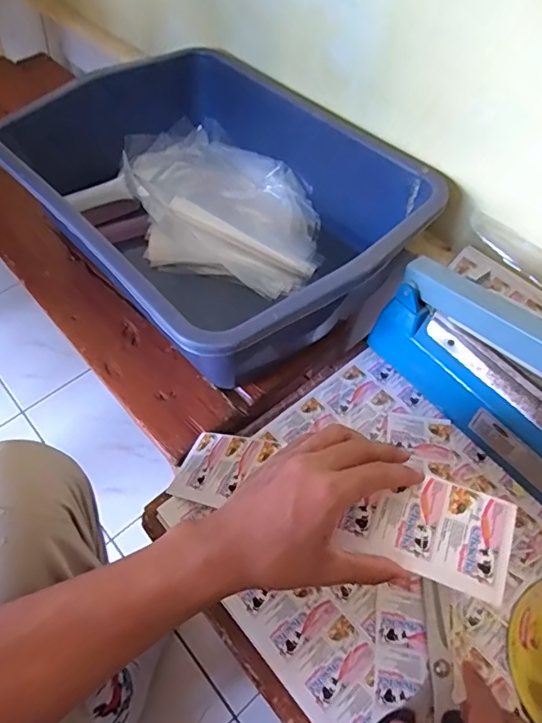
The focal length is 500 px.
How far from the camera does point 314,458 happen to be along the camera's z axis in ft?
1.157

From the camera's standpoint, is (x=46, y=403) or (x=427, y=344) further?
(x=46, y=403)

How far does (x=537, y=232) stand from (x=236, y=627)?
508 millimetres

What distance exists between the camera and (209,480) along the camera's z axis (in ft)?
1.613

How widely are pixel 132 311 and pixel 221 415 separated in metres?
0.202

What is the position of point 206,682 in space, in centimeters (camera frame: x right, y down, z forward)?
(-8.7, 43.0, 66.5)

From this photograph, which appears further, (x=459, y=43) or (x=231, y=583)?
(x=459, y=43)

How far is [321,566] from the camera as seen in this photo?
33.2 cm

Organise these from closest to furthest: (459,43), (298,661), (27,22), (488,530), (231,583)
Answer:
(231,583), (488,530), (298,661), (459,43), (27,22)

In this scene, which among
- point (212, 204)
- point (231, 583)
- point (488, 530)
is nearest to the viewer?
point (231, 583)

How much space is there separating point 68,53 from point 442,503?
3.850 ft

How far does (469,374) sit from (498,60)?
31.6 cm

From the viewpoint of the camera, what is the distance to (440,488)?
0.387 m

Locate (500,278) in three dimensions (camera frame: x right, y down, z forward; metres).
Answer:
(0.267, -0.096, 0.588)

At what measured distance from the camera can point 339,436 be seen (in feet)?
1.264

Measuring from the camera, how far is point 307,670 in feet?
1.371

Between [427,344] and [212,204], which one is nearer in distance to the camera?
[427,344]

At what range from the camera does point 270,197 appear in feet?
2.465

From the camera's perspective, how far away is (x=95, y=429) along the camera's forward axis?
2.858 feet

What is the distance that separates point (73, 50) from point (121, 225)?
0.585 m

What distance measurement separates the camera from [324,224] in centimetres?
73.0

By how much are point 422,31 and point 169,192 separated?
1.353 ft

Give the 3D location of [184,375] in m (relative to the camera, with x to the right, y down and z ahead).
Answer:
(-0.102, 0.017, 0.592)
